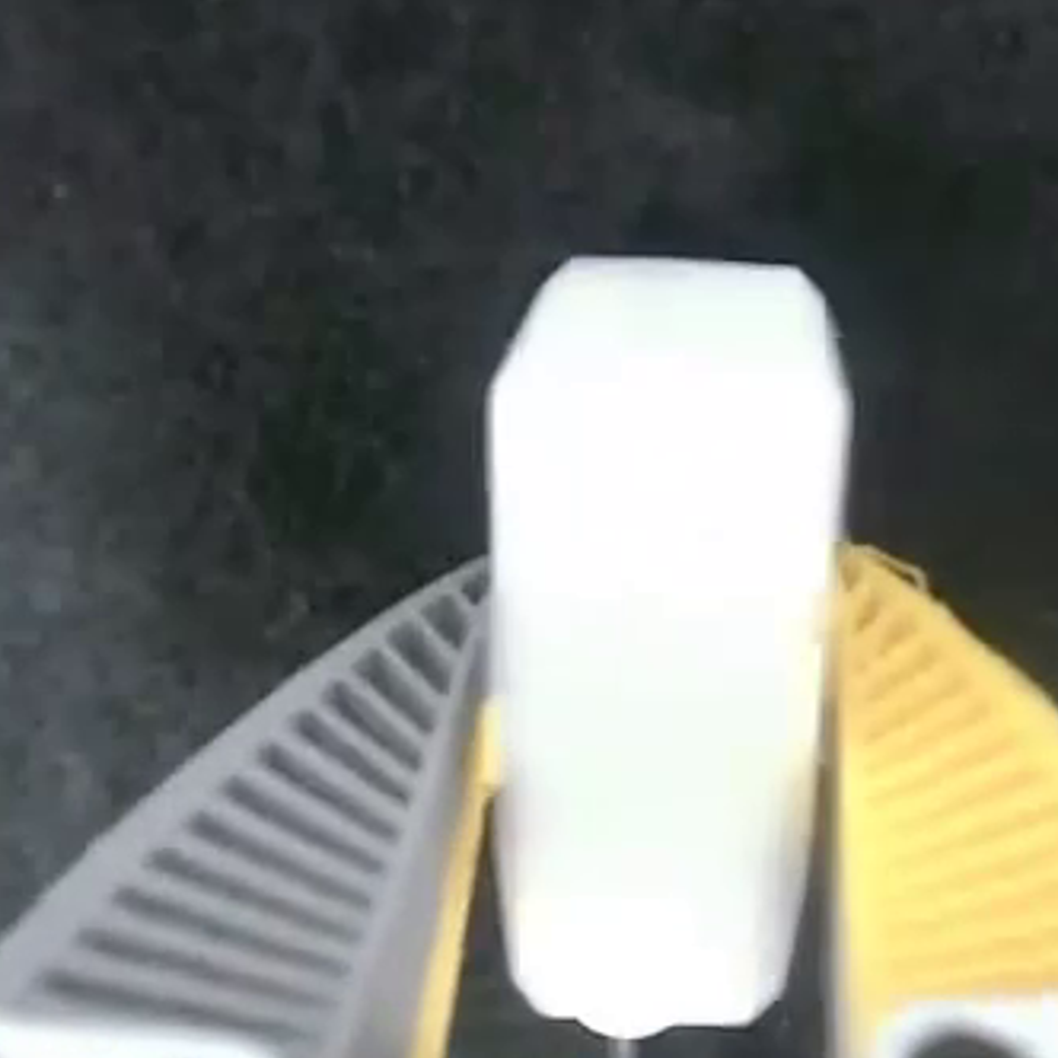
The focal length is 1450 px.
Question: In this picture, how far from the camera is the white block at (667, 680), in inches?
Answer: 4.0 inches.

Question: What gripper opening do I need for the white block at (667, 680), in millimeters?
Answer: 24 millimeters.

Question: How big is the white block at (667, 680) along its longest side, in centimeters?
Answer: 6.0 centimeters.

